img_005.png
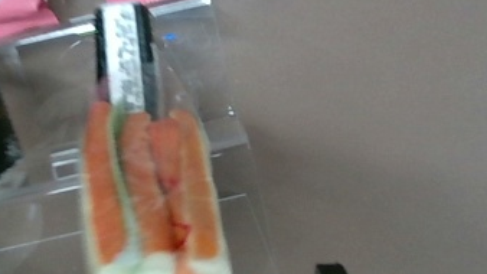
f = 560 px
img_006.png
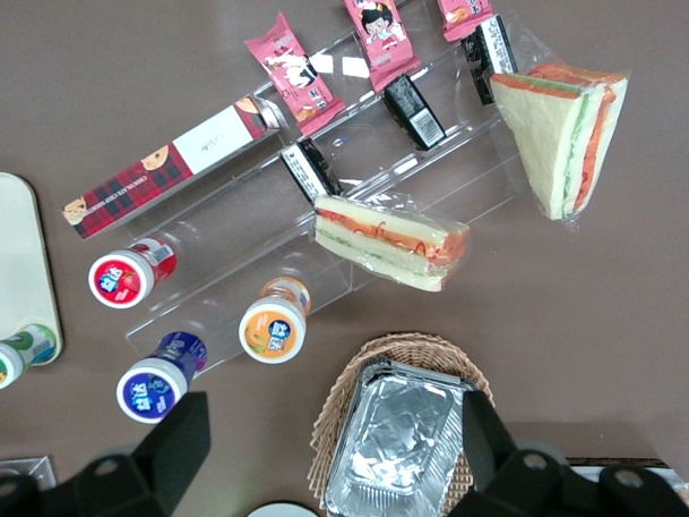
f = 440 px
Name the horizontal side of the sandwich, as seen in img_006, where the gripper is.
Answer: left
